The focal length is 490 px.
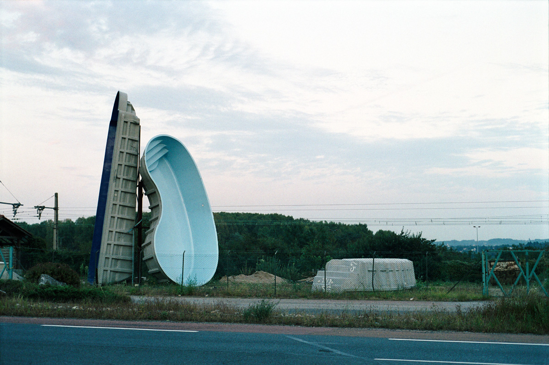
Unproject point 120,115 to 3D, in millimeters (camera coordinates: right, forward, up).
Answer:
(-9122, 29062, 3985)

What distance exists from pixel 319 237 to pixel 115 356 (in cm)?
6475

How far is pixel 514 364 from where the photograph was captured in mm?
8617

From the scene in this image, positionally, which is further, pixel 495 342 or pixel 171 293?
pixel 171 293

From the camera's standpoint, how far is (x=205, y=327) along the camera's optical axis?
42.1 feet

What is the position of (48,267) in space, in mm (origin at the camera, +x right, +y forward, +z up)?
(-10573, 22922, -3998)

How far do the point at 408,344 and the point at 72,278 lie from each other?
58.7 feet

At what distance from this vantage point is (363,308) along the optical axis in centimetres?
1819

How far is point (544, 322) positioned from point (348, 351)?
633 centimetres

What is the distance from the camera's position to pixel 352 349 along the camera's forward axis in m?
9.97

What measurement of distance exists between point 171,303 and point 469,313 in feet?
31.3

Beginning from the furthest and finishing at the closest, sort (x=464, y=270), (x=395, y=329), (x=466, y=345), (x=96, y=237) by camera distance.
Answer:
1. (x=464, y=270)
2. (x=96, y=237)
3. (x=395, y=329)
4. (x=466, y=345)

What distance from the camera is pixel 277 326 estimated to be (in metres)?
13.5

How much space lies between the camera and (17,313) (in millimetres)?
14773

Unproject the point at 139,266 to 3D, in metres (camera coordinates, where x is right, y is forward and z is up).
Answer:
(-7.81, 28.34, -4.86)

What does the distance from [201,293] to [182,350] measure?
1489cm

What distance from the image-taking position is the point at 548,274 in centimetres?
1941

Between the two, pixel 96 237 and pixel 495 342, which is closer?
pixel 495 342

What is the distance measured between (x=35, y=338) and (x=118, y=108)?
20.9 m

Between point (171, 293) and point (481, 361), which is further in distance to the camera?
point (171, 293)

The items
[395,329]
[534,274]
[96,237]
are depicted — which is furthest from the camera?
[96,237]

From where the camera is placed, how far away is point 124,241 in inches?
1132

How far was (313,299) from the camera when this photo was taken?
22.1 meters
